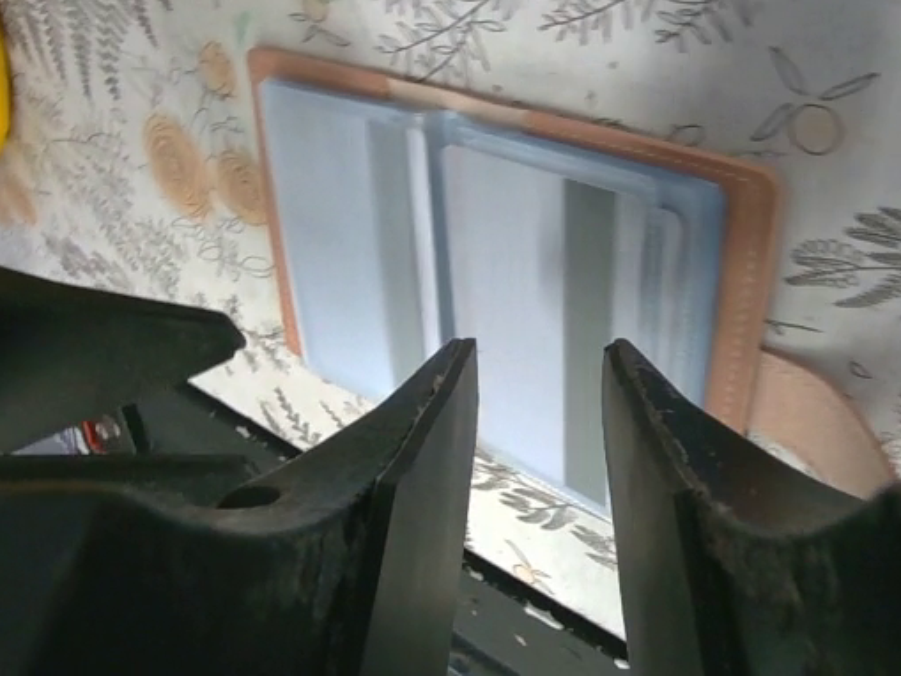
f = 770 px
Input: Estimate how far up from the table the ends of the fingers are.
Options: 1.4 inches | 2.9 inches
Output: 1.4 inches
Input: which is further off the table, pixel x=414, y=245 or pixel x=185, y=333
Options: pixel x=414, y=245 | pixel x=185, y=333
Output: pixel x=185, y=333
